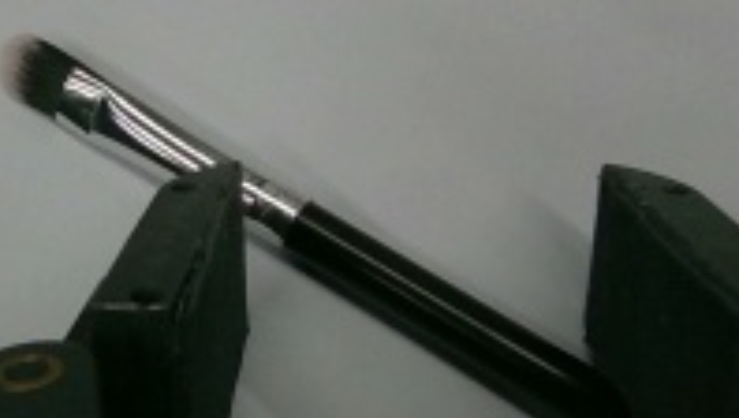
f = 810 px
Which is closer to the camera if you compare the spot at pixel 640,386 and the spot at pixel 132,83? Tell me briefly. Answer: the spot at pixel 640,386
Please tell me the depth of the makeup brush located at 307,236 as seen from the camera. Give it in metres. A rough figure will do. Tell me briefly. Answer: Close to 0.11 m.
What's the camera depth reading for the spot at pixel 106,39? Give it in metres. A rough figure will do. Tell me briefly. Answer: 0.12 m.
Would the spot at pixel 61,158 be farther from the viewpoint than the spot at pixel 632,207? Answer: yes
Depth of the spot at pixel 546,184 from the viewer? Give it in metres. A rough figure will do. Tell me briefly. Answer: Maybe 0.12 m.
